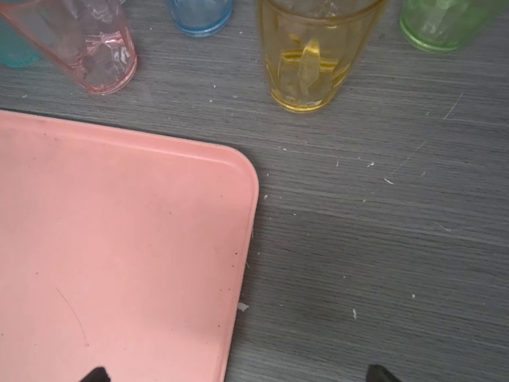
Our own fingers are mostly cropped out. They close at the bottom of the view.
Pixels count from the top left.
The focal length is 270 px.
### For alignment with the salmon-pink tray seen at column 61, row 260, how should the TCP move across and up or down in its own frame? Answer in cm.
The gripper should go 14.1 cm left and 3.4 cm down.

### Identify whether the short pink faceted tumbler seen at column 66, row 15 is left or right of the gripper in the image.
Hmm, left.

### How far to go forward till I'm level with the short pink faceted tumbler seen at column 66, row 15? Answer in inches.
Still 6.2 in.

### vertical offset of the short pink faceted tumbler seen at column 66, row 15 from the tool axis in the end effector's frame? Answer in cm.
Shift 12.3 cm up.

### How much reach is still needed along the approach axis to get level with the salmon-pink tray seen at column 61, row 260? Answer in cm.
12.0 cm or so.

